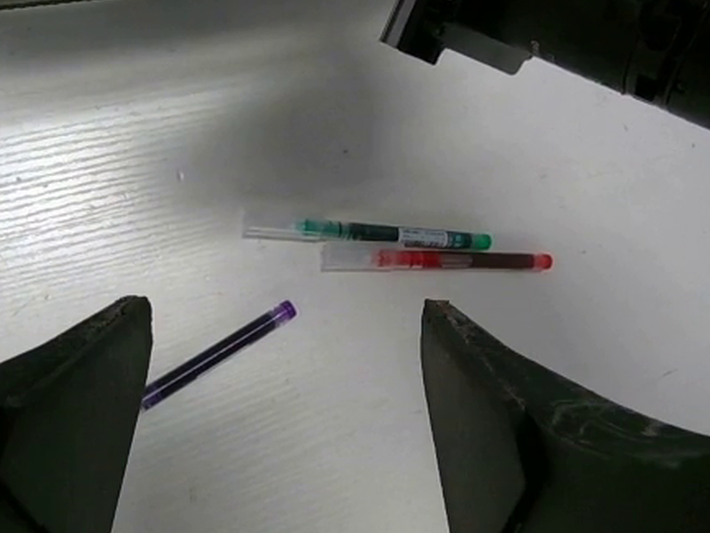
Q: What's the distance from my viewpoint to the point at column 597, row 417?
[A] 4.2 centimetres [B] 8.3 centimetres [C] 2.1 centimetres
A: [B]
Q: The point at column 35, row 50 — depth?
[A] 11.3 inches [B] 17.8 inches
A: [A]
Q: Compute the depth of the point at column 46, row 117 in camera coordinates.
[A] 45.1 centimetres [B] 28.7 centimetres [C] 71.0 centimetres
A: [B]
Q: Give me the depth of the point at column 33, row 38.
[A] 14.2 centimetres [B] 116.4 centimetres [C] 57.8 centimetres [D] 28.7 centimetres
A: [D]
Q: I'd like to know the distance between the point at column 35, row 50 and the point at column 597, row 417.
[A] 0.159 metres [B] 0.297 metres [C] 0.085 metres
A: [B]
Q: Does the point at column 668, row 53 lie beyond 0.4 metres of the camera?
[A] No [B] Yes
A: [A]
